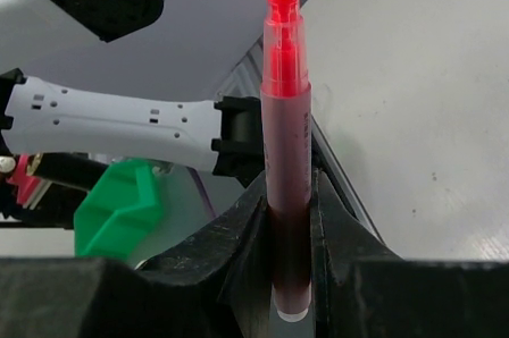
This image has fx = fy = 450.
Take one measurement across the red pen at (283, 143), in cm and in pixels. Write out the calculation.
Physical span ≈ 1.0 cm
Opposite edges: (265, 143), (309, 143)
Span in pixels = 309 − 265 = 44 px
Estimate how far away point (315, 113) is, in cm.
61.0
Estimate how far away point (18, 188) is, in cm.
130.9
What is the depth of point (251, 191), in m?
0.122
